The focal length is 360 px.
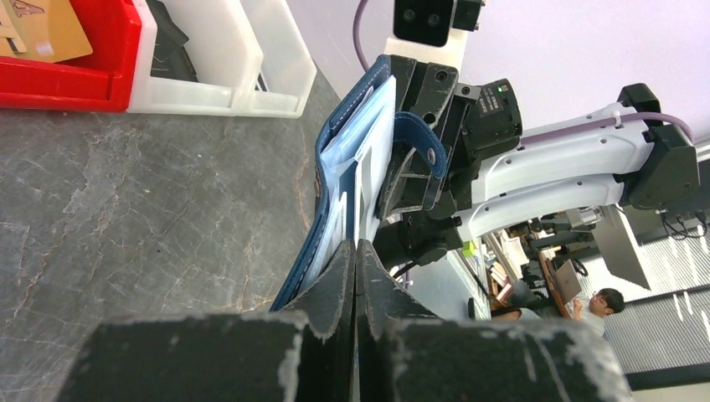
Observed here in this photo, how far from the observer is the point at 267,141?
1.490 ft

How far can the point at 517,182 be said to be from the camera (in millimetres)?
396

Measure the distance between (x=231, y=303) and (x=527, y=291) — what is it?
3495 millimetres

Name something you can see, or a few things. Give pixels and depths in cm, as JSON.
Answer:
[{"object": "card holder", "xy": [335, 159], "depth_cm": 13.8}]

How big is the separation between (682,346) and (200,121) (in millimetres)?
5308

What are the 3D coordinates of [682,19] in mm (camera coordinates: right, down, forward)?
(509, -289, 569)

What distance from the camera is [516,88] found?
2.192ft

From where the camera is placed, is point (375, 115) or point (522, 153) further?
point (522, 153)

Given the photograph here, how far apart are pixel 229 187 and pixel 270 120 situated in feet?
0.47

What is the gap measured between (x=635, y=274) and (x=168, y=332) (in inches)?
47.67

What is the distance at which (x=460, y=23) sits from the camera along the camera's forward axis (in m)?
0.26

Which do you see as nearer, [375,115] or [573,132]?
[375,115]

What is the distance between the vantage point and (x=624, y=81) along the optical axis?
0.64 metres

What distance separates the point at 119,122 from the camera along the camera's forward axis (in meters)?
0.29

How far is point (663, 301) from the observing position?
407.1 centimetres

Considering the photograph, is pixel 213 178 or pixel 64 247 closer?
pixel 64 247

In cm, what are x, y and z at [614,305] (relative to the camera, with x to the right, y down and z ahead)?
(193.5, 78.6, 273.1)

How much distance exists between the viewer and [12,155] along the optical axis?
8.84 inches
